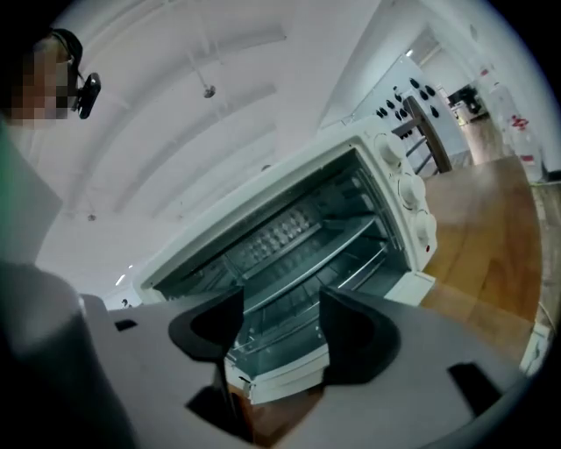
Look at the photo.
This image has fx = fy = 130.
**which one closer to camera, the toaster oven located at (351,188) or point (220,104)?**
the toaster oven located at (351,188)

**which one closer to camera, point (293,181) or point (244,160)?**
point (293,181)

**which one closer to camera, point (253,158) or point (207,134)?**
point (207,134)

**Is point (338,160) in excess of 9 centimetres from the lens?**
yes

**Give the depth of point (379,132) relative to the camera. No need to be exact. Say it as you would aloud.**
fourteen centimetres

